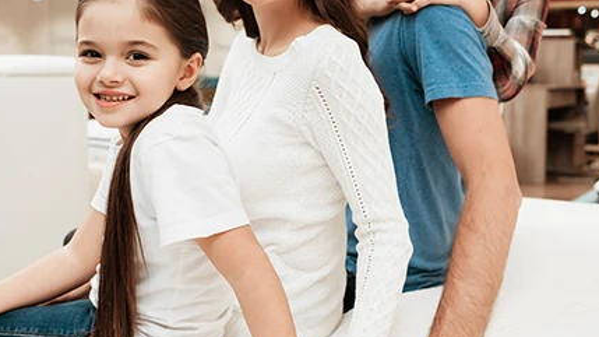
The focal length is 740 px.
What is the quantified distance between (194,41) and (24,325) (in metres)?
0.45

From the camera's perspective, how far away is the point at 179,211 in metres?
0.83

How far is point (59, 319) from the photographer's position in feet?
3.36

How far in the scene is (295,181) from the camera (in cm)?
104

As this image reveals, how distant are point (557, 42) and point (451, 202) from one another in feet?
17.4

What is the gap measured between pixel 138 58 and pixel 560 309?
0.81 metres

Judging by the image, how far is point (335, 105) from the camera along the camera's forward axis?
1.00m

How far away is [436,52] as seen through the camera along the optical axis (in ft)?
4.02

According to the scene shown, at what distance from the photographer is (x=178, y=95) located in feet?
3.24

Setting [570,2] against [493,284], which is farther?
[570,2]

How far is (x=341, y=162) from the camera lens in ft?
3.31

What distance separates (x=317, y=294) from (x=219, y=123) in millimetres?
292

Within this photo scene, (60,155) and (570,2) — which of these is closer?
(60,155)

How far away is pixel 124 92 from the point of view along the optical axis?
0.92 meters

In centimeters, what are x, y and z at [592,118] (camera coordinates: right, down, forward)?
(300, -52, 758)

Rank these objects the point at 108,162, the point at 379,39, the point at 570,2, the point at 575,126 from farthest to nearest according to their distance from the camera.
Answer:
the point at 570,2 → the point at 575,126 → the point at 379,39 → the point at 108,162

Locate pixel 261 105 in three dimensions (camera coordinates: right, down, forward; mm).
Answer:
(-54, -90, 1060)

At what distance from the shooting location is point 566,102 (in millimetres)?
6194

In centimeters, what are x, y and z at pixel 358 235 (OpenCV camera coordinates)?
(8, 9, 103)

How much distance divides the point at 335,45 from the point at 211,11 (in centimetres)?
824

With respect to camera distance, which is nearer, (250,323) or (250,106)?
(250,323)

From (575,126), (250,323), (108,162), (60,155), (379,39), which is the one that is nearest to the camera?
(250,323)

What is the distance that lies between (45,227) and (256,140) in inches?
64.3
